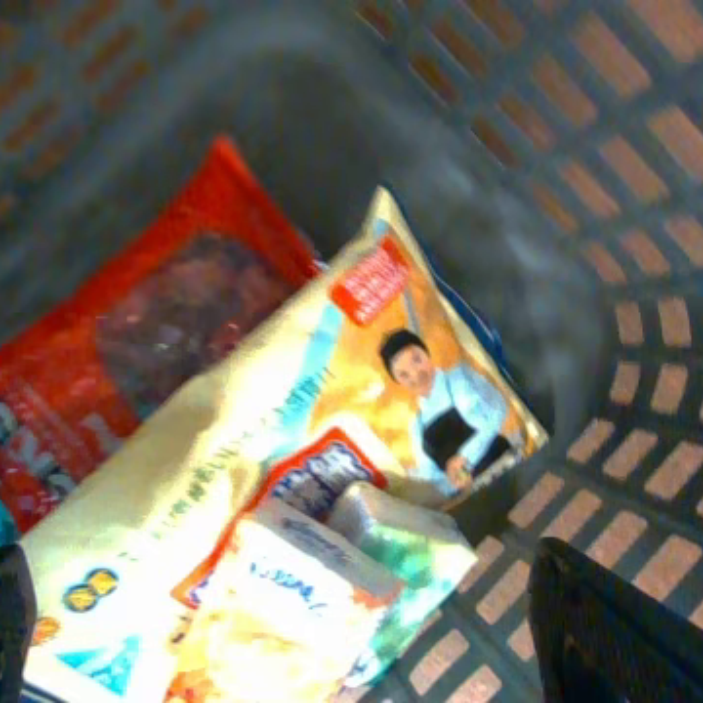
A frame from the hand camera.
Taken left-right from the claw, the glossy snack packet at column 41, row 409 is located 0.092 metres left.
Seen from the wrist camera, the yellow snack packet at column 358, row 393 is offset from the fingertips by 0.025 metres right.
With respect to the gripper tips, the lateral displacement of the grey perforated basket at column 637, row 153 is 0.116 metres right.
The approach depth from the fingertips to the yellow snack packet at column 358, row 393 is about 0.118 metres.
Counting only the direction the gripper points, the grey perforated basket is ahead of the jaw tips by 0.144 metres.
Along the gripper's pointing direction, the glossy snack packet at column 41, row 409 lies ahead of the fingertips by 0.135 metres.
